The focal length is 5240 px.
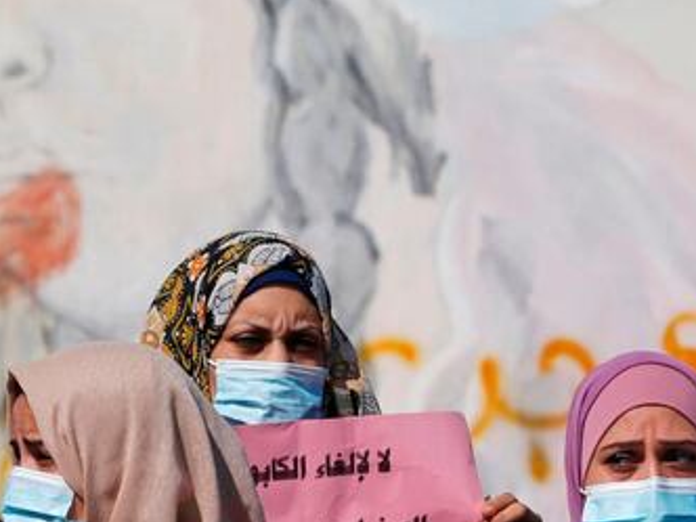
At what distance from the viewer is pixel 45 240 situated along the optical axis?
12.8 m

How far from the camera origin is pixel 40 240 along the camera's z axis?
1278 centimetres

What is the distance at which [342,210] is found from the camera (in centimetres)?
1281

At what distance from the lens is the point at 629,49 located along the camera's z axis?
42.6 ft

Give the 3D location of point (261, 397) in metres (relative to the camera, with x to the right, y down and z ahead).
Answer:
(-0.15, 0.23, 8.81)

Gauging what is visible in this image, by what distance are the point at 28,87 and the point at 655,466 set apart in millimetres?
5284

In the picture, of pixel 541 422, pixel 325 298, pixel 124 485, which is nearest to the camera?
pixel 124 485

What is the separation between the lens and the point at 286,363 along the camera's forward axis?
350 inches

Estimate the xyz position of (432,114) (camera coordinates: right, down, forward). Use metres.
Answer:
(0.21, -0.36, 12.86)

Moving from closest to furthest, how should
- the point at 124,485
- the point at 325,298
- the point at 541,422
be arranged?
the point at 124,485, the point at 325,298, the point at 541,422

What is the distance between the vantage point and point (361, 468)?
865 centimetres

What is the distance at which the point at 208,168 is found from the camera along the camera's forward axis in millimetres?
12802

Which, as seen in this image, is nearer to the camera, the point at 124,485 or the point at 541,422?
the point at 124,485

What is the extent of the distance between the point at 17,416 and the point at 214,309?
5.49 feet

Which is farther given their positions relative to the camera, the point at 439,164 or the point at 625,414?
the point at 439,164

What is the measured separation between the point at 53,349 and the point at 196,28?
2.87 feet

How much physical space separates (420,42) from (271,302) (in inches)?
154

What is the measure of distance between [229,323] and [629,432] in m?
1.37

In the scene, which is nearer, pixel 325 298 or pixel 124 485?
pixel 124 485

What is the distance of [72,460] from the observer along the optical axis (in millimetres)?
7228

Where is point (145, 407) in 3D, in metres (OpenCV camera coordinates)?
(-0.28, 0.21, 7.34)

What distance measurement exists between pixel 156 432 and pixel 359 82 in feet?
18.3

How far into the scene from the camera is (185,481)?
7.36 m
